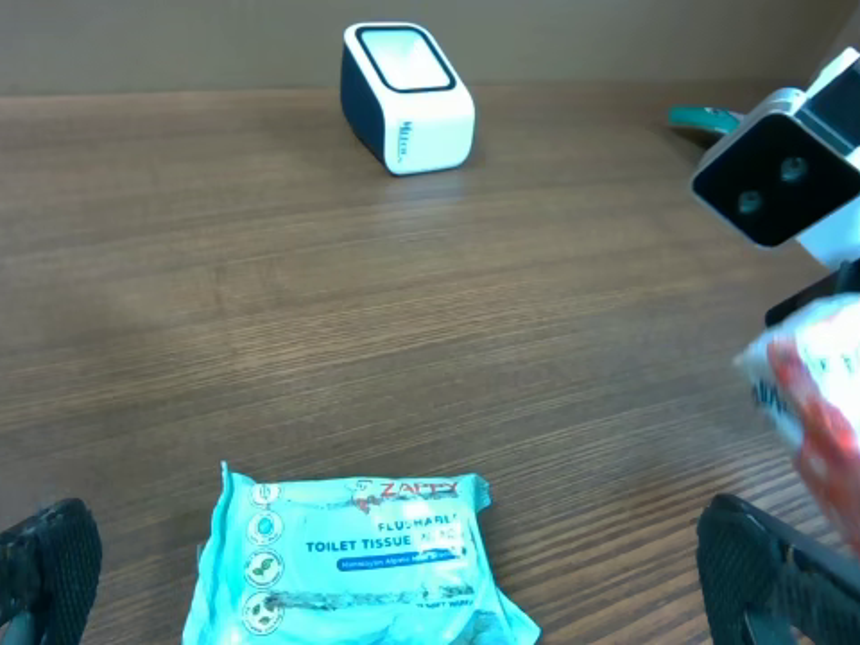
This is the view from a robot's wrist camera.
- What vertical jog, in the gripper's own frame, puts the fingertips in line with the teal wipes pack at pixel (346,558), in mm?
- down: 104 millimeters
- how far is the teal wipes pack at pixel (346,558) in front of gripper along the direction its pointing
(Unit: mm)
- 87 millimeters
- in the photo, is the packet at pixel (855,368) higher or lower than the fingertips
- higher
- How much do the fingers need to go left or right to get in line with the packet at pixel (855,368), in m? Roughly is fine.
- right: 0.08 meters
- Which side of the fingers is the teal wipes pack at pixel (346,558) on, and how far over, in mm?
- left: 20 millimeters
